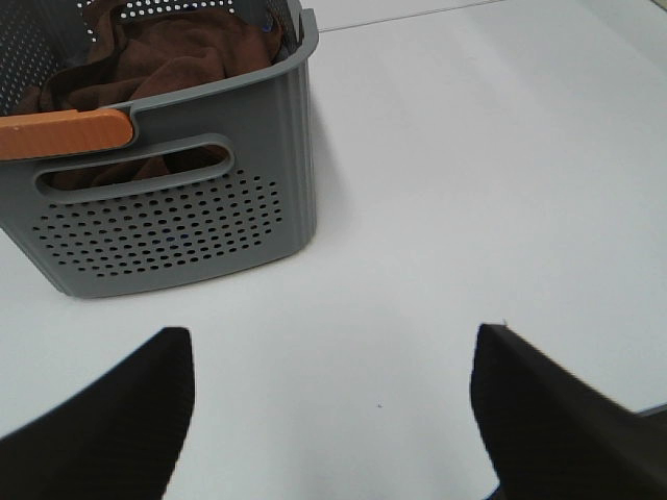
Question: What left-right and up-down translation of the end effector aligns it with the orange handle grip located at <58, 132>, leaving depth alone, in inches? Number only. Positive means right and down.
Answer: [-5.7, -0.8]

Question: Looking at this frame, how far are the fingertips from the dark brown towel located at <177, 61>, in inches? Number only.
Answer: 14.5

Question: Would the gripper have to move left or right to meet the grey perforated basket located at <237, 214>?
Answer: left

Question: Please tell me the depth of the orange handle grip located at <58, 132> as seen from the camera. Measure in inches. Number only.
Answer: 11.1

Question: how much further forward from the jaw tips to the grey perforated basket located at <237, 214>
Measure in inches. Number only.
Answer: 10.4

